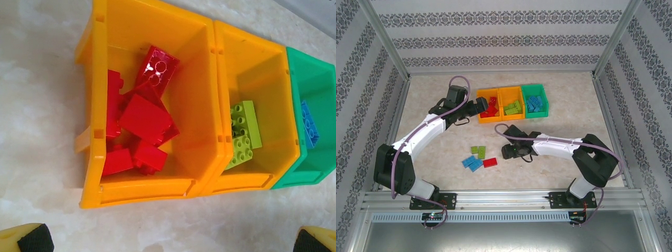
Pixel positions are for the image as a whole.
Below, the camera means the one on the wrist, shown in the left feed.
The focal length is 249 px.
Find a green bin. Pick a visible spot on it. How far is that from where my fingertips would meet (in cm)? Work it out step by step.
Where the fingertips would meet: at (171, 237), depth ≈ 9.4 cm
Green bin: at (325, 119), depth ≈ 37.4 cm
Forward = object depth − fingertip depth = 37.4 − 9.4 = 28.0 cm
Right of the fingertips ≈ 23.6 cm
Down from the fingertips ≈ -7.5 cm
Straight-line distance = √(forward² + right² + down²) = √(28.0² + 23.6² + (-7.5)²) = 37.4 cm
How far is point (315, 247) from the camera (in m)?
0.081
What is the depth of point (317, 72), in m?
0.364
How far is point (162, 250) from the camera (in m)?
0.271
